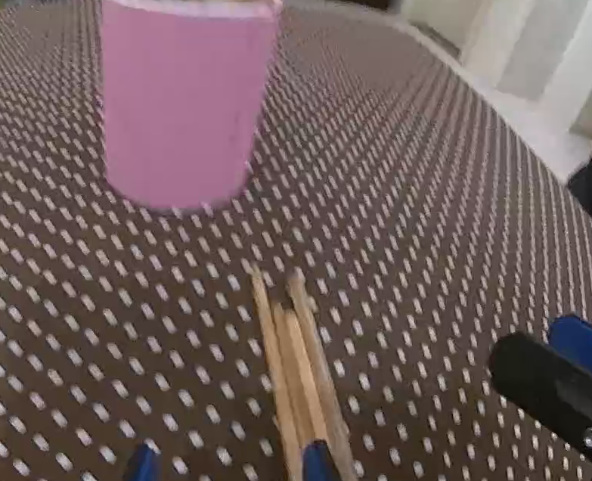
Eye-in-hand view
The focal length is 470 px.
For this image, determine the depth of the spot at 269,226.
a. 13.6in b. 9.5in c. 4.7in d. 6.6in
b.
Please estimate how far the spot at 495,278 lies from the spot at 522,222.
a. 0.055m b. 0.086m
b.
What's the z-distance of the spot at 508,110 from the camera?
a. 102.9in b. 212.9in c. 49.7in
a.
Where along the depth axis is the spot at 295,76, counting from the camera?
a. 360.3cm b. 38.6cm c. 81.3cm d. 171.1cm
b.
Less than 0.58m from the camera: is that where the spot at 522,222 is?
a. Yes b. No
a.
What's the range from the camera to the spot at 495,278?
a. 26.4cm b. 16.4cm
a.
